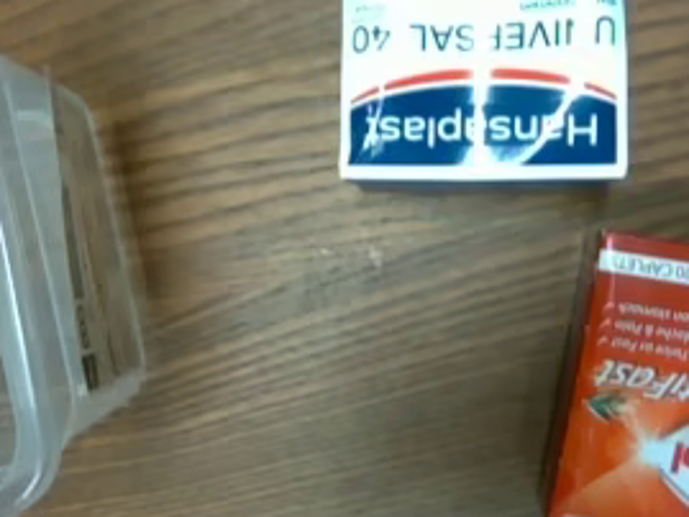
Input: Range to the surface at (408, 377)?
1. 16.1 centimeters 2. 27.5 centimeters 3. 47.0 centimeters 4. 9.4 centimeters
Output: 2
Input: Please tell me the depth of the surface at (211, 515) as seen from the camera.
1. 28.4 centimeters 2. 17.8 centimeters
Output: 1
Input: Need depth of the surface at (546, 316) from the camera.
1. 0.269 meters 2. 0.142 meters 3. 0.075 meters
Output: 1
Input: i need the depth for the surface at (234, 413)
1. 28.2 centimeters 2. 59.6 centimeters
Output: 1
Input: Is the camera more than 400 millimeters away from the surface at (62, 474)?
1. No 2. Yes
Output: 1
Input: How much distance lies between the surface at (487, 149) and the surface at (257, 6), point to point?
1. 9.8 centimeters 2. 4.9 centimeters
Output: 1
